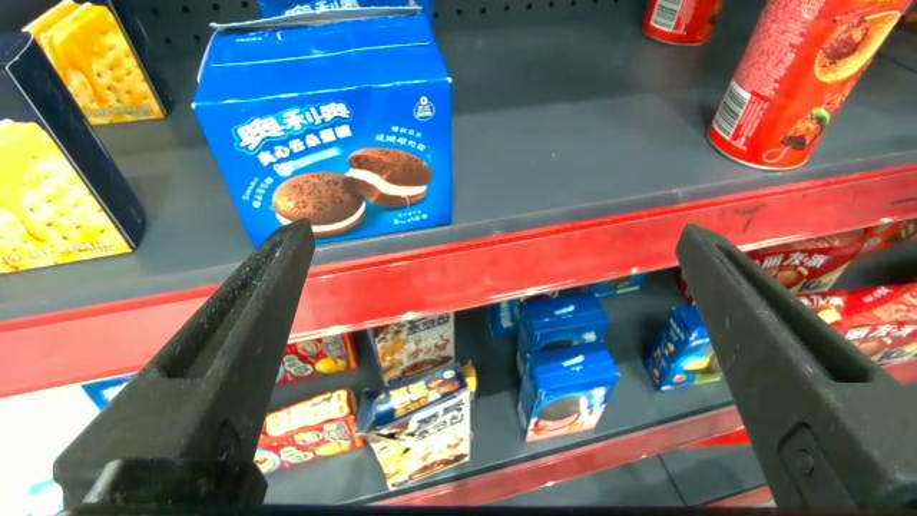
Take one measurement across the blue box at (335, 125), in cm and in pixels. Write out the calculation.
True size ≈ 10.8 cm
Endpoints: (208, 141), (450, 111)
Size in pixels = √((450 − 208)² + (141 − 111)²) = 244 px
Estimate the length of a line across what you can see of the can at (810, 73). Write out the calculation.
True size ≈ 6.6 cm
Endpoints: (753, 36), (845, 96)
Size in pixels = √((845 − 753)² + (96 − 36)²) = 110 px
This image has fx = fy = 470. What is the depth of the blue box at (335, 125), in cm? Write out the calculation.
Depth = focal length × true size ÷ size in pixels = 470 × 10.8 ÷ 244 = 20.8 cm
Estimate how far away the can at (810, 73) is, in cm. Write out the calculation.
Depth = focal length × true size ÷ size in pixels = 470 × 6.6 ÷ 110 = 28.2 cm
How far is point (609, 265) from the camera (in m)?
0.298
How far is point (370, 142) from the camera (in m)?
0.222
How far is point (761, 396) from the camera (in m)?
0.090
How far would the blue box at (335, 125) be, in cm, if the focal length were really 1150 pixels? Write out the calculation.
Depth = focal length × true size ÷ size in pixels = 1150 × 10.8 ÷ 244 = 50.9 cm
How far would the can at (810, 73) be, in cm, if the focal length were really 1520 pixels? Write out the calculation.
Depth = focal length × true size ÷ size in pixels = 1520 × 6.6 ÷ 110 = 91.2 cm
